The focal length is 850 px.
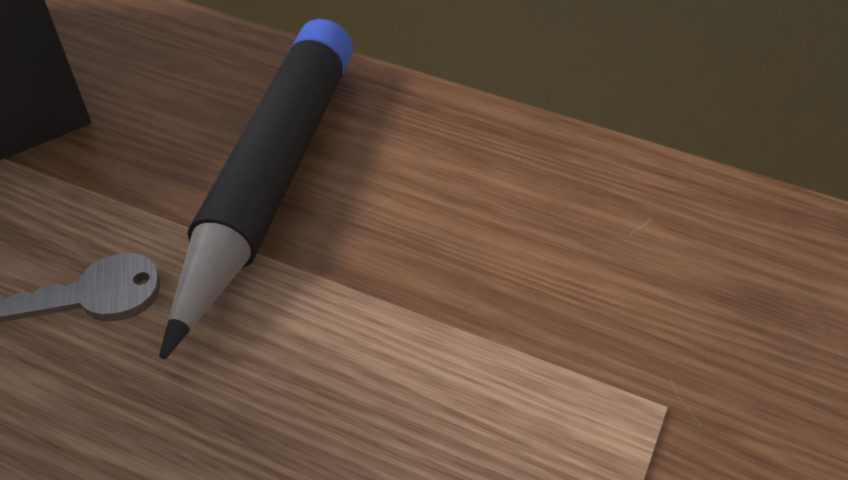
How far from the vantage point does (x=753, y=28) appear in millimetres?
1393

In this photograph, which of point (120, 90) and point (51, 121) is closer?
point (51, 121)

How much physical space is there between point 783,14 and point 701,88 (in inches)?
10.46

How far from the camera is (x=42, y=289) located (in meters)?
0.206

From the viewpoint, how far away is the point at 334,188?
234 mm

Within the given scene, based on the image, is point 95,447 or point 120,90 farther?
point 120,90

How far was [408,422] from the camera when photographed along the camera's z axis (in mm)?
183

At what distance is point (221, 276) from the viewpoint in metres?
0.198

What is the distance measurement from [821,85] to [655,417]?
1.265 metres

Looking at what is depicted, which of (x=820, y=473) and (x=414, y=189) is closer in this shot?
(x=820, y=473)

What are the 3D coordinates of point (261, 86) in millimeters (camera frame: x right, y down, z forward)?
(-50, -48, 265)

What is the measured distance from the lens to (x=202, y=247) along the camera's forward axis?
198 mm

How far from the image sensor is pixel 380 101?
0.850 ft

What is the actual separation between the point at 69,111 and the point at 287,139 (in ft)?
0.228

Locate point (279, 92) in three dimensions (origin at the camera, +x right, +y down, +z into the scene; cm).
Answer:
(-3.9, -4.0, 23.3)

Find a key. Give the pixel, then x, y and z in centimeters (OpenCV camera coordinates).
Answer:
(93, 292), at (-7.9, 1.3, 20.5)

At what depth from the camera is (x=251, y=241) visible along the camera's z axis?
0.204m

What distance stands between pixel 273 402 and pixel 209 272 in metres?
0.034
